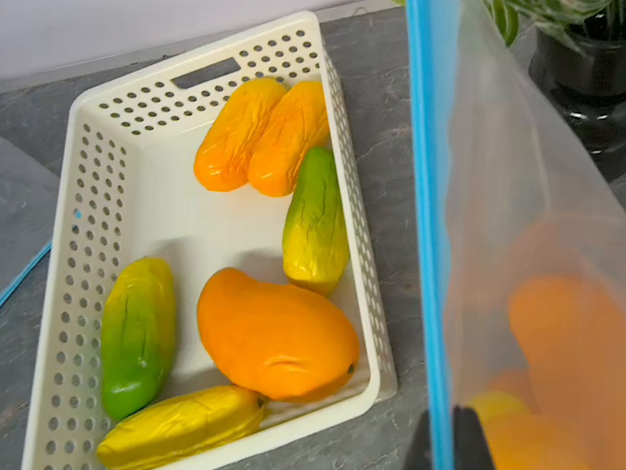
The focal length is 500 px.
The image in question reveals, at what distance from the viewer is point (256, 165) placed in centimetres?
48.2

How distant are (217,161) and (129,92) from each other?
12.8 centimetres

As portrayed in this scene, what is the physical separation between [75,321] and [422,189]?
1.568 feet

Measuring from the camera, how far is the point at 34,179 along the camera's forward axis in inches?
25.75

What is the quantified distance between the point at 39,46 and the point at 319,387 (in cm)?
55.8

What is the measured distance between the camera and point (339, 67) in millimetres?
541

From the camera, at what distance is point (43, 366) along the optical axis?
461 mm

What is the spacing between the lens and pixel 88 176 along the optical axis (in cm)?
54.5

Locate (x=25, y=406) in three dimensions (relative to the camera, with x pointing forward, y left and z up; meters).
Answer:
(0.550, 0.240, -0.134)

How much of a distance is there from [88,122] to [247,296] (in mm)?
260

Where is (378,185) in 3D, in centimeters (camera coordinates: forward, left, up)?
(47.7, -6.4, 4.4)

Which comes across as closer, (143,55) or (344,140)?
(344,140)

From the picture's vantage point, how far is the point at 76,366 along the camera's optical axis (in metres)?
0.48

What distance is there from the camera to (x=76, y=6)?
2.066 feet

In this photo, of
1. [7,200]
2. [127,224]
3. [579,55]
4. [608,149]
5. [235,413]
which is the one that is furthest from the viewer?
[7,200]

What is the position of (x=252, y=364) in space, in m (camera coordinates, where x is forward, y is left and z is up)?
(0.403, 0.038, -0.084)

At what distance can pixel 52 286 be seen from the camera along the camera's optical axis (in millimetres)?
484

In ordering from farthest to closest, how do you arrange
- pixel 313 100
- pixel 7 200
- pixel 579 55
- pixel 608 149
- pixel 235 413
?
pixel 7 200 → pixel 313 100 → pixel 235 413 → pixel 608 149 → pixel 579 55

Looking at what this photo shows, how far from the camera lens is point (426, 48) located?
0.215 feet

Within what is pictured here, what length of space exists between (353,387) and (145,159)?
332 millimetres

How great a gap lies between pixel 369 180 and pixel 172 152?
0.749 feet

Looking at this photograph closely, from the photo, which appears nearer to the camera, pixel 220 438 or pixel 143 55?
pixel 220 438
